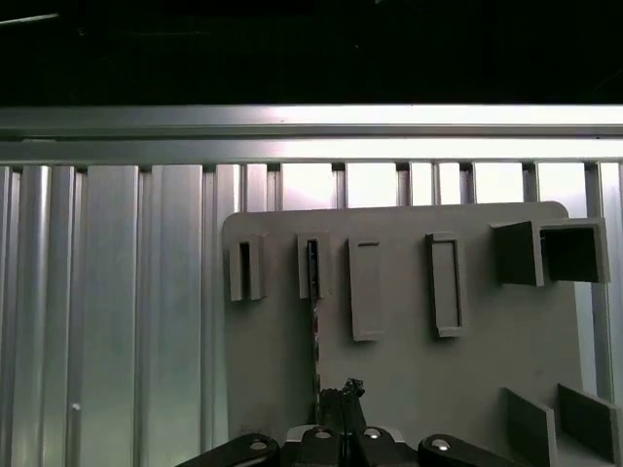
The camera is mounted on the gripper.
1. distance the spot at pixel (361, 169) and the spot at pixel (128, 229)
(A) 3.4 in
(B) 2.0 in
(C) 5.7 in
(C) 5.7 in
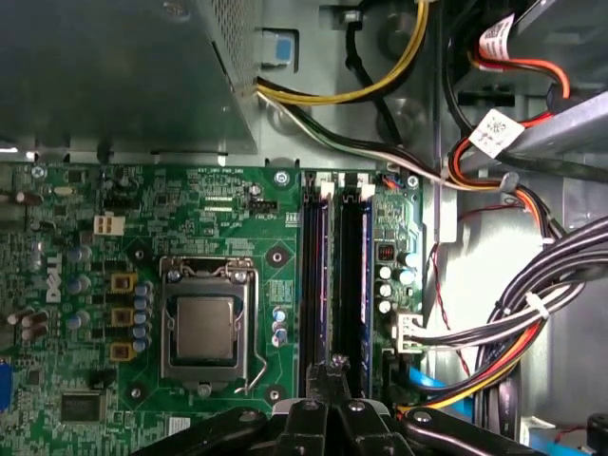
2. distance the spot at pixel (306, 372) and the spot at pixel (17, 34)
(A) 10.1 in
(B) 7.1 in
(B) 7.1 in
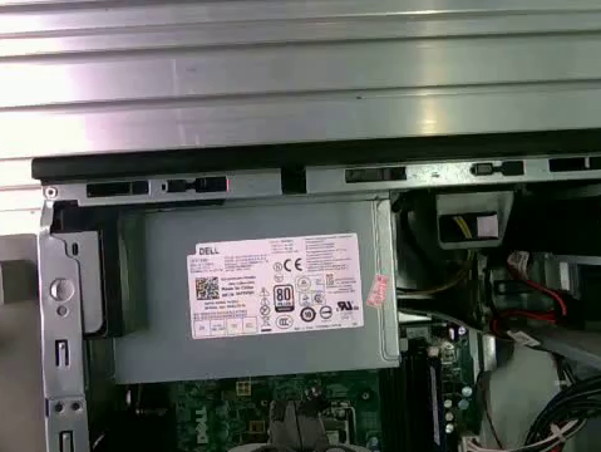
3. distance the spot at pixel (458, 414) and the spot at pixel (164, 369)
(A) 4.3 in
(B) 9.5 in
(B) 9.5 in
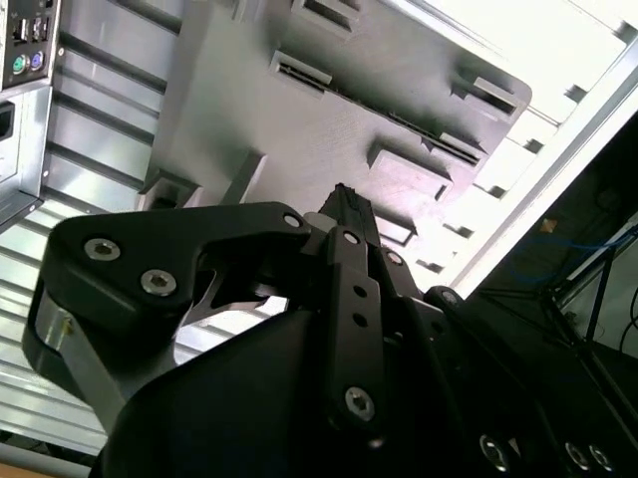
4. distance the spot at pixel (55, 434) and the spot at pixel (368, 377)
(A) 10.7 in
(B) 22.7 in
(B) 22.7 in
